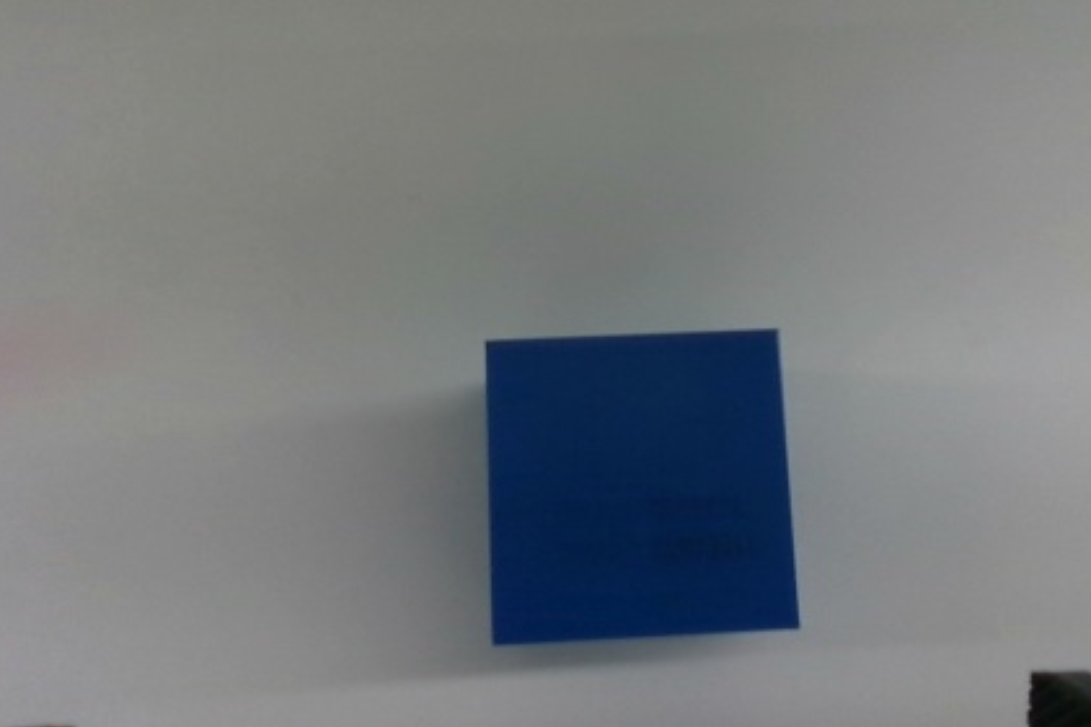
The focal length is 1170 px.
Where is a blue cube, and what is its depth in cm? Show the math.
Position in the image: (639, 503)
Edge pixels: (634, 337), (645, 635)
Size in the image = √((645 − 634)² + (635 − 337)²) = 298 px
Actual size ≈ 5.0 cm
Depth = focal length × actual size / size in the image = 1170 × 5.0 / 298 = 19.6 cm
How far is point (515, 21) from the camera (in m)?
0.26
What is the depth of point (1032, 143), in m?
0.25
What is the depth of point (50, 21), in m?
0.26
